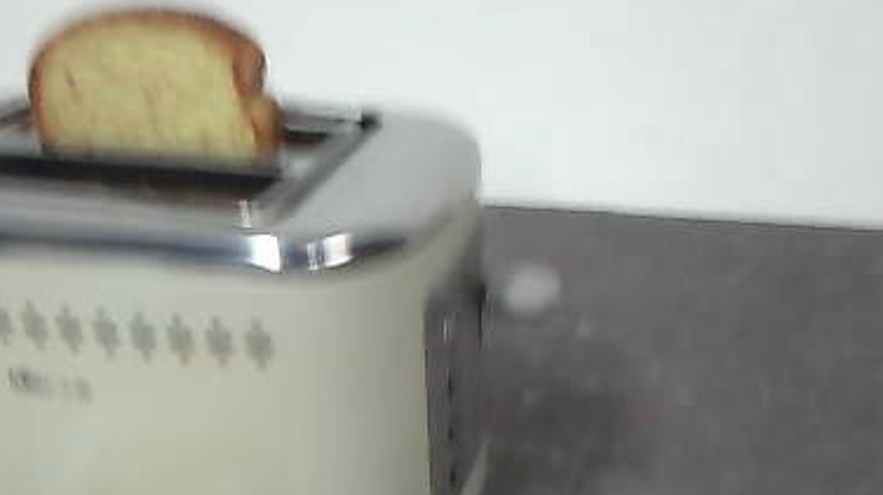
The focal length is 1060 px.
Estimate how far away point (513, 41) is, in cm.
75.7
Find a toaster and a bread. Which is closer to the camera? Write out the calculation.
Toaster: at (170, 385), depth ≈ 35.4 cm
Bread: at (132, 80), depth ≈ 39.8 cm
Comparison: 35.4 < 39.8
Answer: toaster
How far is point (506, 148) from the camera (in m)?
0.80
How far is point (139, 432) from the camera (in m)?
0.37
